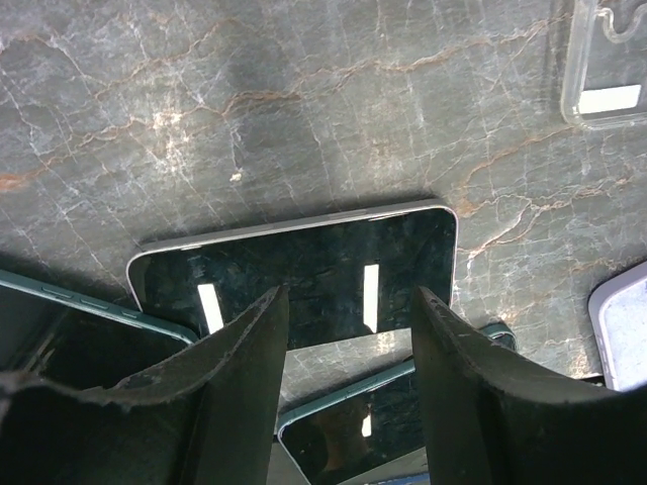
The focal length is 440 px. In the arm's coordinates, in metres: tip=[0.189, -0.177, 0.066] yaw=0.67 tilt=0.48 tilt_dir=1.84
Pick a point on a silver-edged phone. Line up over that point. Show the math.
Silver-edged phone: at (324, 258)
Spot straight below the gripper: (327, 238)
Gap right in the picture ≈ -0.002 m
Gap up in the picture ≈ -0.010 m
Picture right, in the arm's axes = (cos(yaw), sin(yaw)) = (cos(0.67), sin(0.67)) = (0.784, 0.621)
Picture up, in the arm's axes = (-sin(yaw), cos(yaw)) = (-0.621, 0.784)
Move = gap right × picture right + gap up × picture up = -0.002 × (0.784, 0.621) + (-0.010) × (-0.621, 0.784) = (0.005, -0.009) m
Target = tip + move = (0.189, -0.177) + (0.005, -0.009) = (0.194, -0.186) m
Distance to move = √(0.005² + (-0.009)²) = 0.010 m
Lined up to begin with (within 0.02 m)? 0.010 < 0.02, so yes
